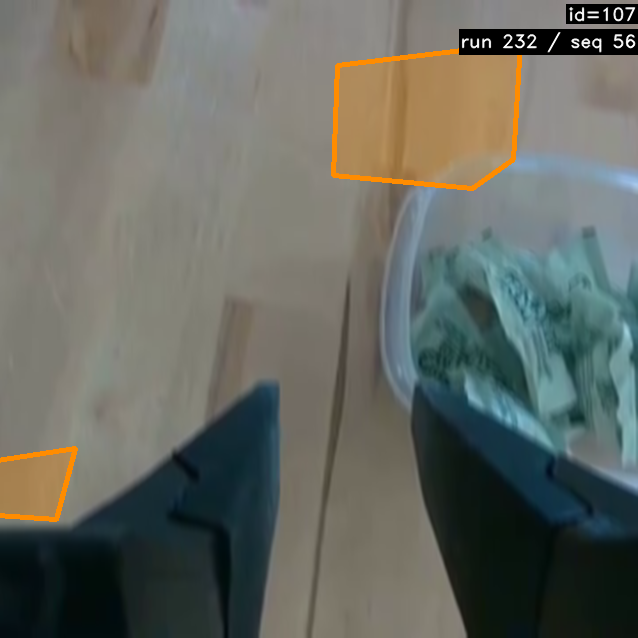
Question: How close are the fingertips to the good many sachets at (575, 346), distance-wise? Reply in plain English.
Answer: approx 3.9in

